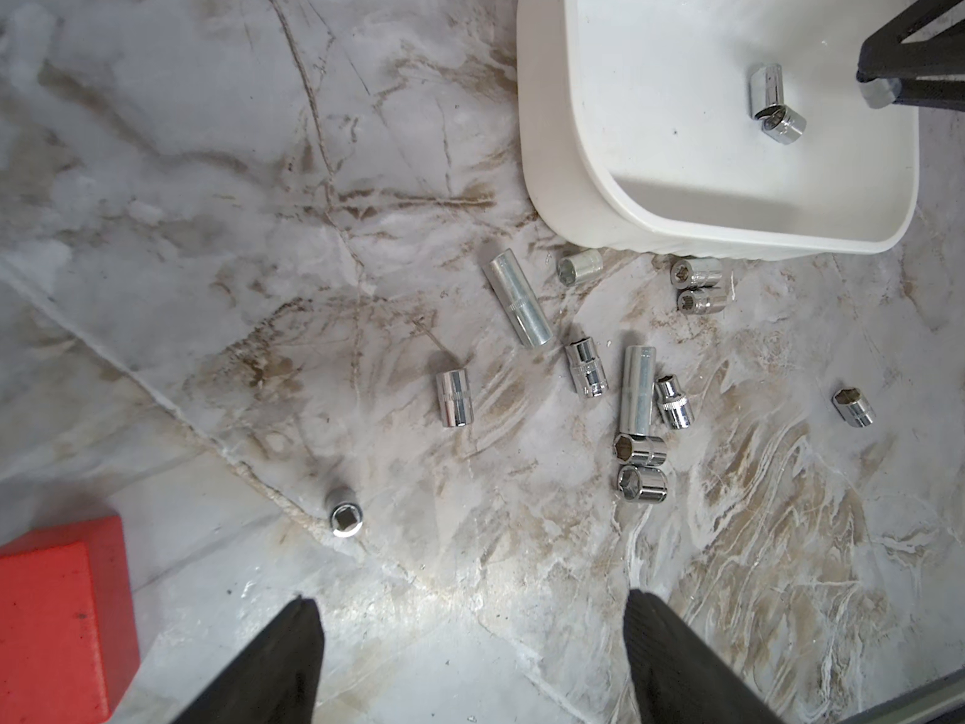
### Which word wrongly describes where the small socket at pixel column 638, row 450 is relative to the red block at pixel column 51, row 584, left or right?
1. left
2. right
1

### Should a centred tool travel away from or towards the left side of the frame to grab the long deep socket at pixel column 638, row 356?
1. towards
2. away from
2

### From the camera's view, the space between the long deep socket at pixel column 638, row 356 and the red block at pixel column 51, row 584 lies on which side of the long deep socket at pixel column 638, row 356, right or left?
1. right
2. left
2

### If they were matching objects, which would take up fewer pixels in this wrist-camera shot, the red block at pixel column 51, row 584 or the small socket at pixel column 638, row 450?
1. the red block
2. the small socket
2

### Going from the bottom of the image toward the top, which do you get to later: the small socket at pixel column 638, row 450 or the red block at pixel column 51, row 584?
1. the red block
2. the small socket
2

